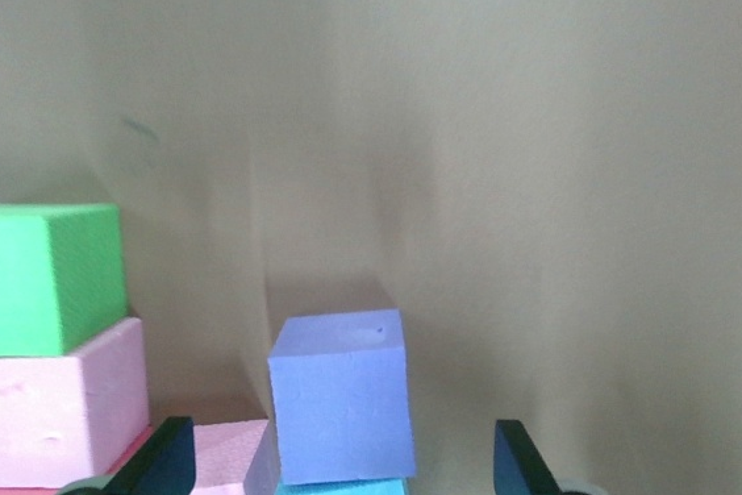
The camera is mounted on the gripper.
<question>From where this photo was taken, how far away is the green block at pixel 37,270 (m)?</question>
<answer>~0.207 m</answer>
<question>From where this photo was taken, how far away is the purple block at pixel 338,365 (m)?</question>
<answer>~0.207 m</answer>
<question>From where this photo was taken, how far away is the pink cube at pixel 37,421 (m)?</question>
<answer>~0.216 m</answer>
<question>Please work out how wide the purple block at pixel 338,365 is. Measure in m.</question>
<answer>~0.055 m</answer>
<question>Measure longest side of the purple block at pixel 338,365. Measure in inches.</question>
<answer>~3.1 in</answer>
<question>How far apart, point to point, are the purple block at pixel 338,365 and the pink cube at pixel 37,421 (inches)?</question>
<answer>~5.2 in</answer>
